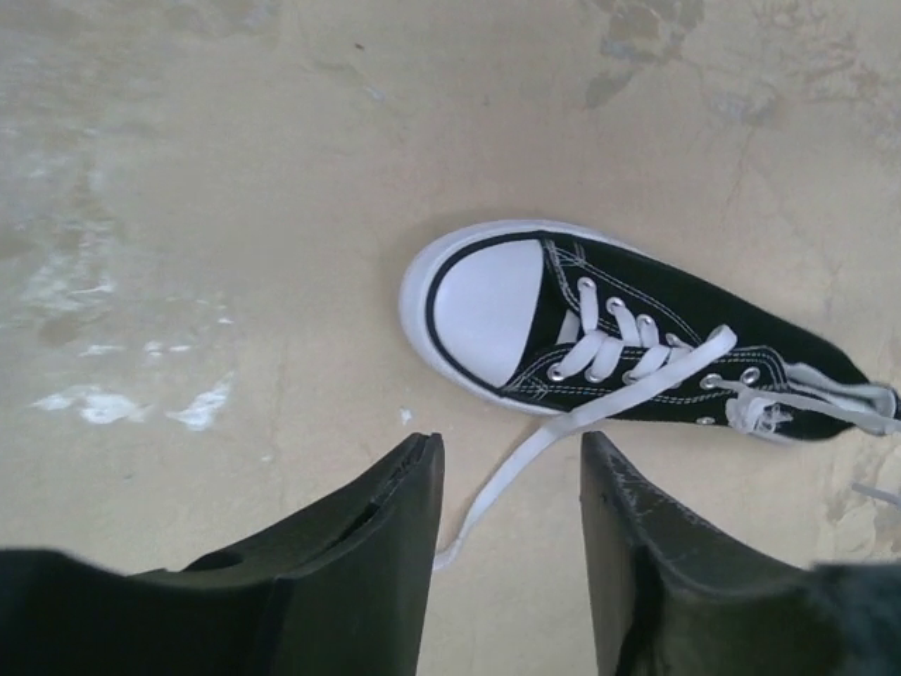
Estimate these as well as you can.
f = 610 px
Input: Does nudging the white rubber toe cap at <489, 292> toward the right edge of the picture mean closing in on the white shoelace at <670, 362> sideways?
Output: yes
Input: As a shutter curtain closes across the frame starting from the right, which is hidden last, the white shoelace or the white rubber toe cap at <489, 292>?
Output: the white rubber toe cap
